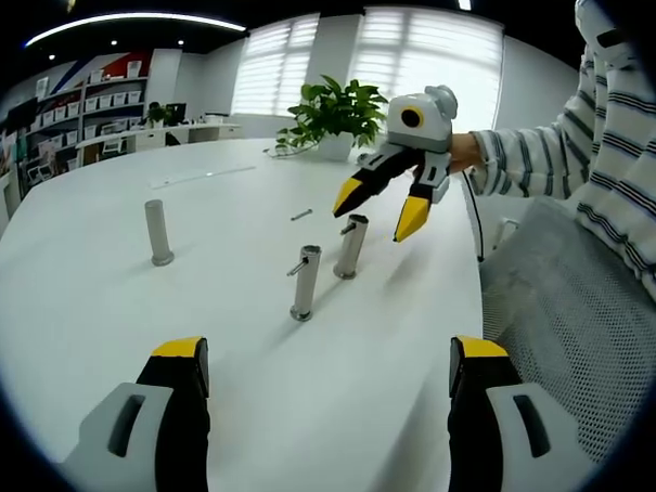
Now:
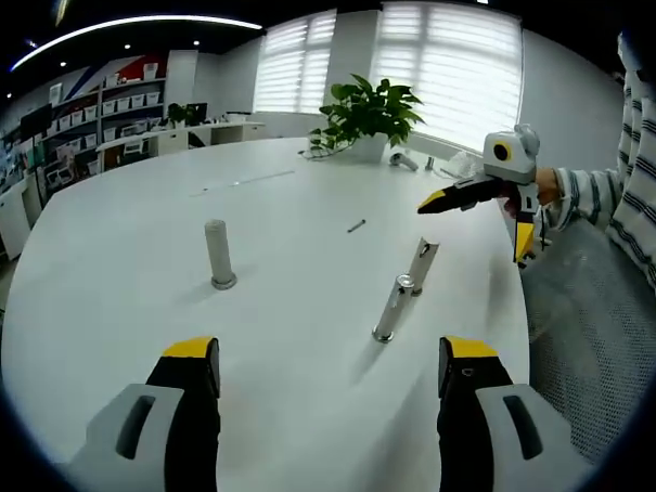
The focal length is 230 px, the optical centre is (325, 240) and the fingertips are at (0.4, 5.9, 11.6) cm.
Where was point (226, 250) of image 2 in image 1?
[163, 227]
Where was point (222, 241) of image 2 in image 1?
[160, 218]
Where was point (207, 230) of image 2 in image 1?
[146, 208]
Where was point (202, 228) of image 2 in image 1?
[143, 207]
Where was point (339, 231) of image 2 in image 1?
[284, 219]
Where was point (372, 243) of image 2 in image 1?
[314, 230]
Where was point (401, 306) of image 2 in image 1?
[310, 278]
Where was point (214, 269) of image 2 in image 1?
[153, 247]
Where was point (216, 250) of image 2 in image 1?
[154, 228]
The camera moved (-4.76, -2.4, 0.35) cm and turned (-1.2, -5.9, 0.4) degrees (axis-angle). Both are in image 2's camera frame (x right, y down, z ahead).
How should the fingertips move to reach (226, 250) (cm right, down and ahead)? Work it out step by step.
Match in image 1: (163, 227)
Lens distortion: too large to triangulate
Depth ≈ 19.3 cm
Right of the camera ≈ -8.9 cm
Down from the camera ≈ 0.9 cm
From the fingertips = (right, down, depth) − fingertips = (-8.9, 0.9, 19.3) − (0.4, 5.9, 11.6) = (-9.3, -5.0, 7.7) cm
If I closed now, would that point be between the fingertips? no
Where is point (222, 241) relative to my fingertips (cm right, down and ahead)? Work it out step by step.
Match in image 1: (160, 218)
Lens distortion: too large to triangulate
Depth ≈ 18.4 cm
Right of the camera ≈ -8.8 cm
Down from the camera ≈ 0.1 cm
From the fingertips = (right, down, depth) − fingertips = (-8.8, 0.1, 18.4) − (0.4, 5.9, 11.6) = (-9.2, -5.8, 6.8) cm
If I closed now, would that point be between the fingertips? no
